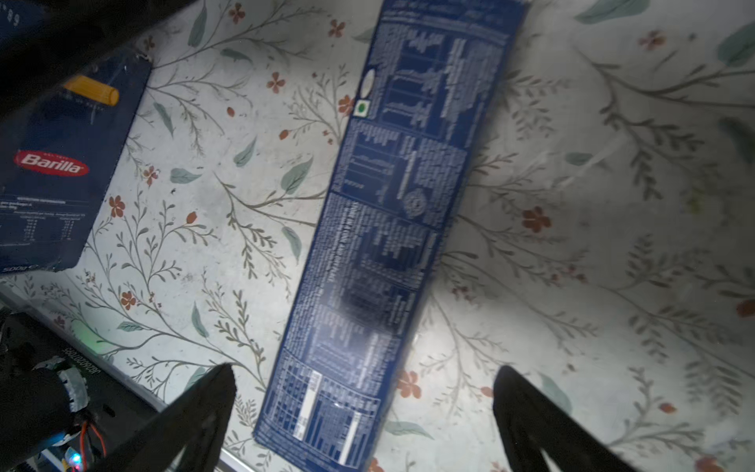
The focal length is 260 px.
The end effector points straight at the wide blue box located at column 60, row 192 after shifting 0.239 metres to the left and 0.021 metres up.
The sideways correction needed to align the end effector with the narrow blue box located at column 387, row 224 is 0.011 metres to the right.
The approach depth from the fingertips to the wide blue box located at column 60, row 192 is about 0.131 metres.
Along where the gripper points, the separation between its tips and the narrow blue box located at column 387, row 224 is 0.065 metres.
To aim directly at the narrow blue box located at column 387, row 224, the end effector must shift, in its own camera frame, up.
